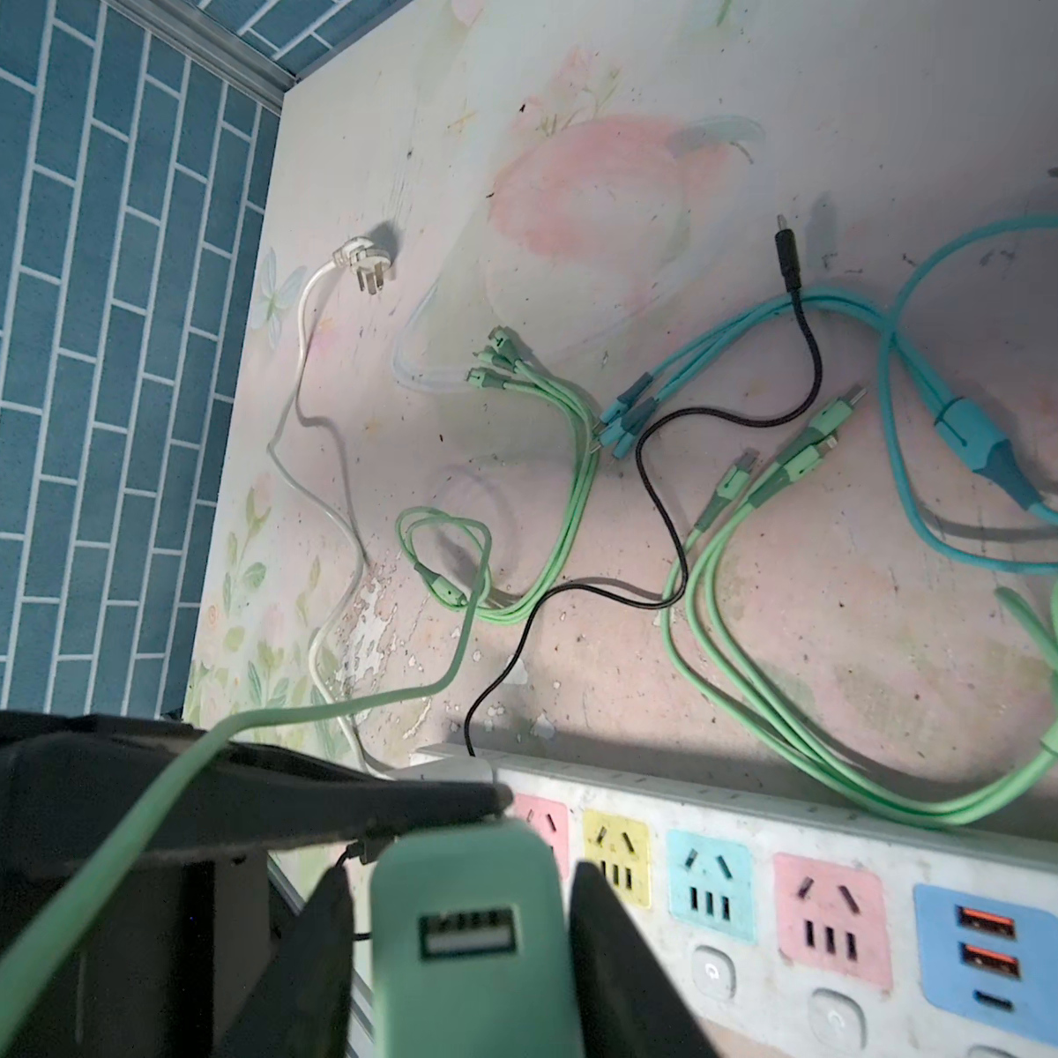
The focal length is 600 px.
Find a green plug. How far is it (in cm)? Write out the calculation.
Location: (465, 944)
Endpoints: (372, 943), (567, 937)
Span in pixels = sqrt((567 - 372)**2 + (943 - 937)**2) = 195 px
Real span ~ 2.4 cm
Distance from the camera = focal length * real span / span in pixels = 600 * 2.4 / 195 = 7.4 cm
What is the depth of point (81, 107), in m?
0.594
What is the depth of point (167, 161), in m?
0.653
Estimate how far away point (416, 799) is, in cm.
11.2
